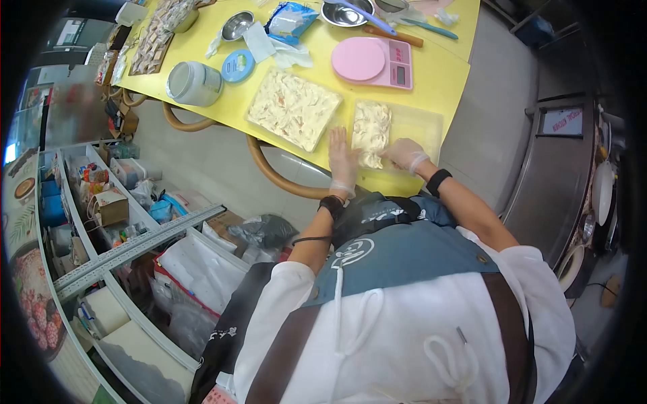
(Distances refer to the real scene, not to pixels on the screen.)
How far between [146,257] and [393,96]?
1403mm

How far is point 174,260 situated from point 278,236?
682 millimetres

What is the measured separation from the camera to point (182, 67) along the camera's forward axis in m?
0.43

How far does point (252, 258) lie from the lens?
4.083 feet

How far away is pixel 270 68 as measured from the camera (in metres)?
0.50

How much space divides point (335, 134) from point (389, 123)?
143 mm

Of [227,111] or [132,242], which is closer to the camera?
[227,111]

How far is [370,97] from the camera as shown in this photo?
48.1 cm

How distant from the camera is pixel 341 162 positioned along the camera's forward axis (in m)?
0.47

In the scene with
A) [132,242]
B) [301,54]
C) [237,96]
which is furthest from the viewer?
[132,242]

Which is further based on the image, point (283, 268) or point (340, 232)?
point (340, 232)

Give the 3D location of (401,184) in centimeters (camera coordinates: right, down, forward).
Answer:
(21.8, -4.6, 51.4)

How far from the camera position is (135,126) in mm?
1675

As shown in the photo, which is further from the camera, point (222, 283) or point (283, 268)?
point (222, 283)

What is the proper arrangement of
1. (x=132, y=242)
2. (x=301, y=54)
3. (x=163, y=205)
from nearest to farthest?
(x=301, y=54) < (x=132, y=242) < (x=163, y=205)

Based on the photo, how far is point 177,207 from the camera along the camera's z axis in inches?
49.19

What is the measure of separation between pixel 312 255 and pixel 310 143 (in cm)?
28.8

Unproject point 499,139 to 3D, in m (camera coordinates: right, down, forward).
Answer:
(1.288, -0.440, 1.000)

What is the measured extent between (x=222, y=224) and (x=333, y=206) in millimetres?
1151

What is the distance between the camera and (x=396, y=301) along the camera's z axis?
6.63 inches

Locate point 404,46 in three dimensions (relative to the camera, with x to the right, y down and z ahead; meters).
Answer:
(0.236, -0.429, 0.414)

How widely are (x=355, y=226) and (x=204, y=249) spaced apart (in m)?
1.02

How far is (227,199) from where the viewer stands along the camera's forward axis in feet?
5.22
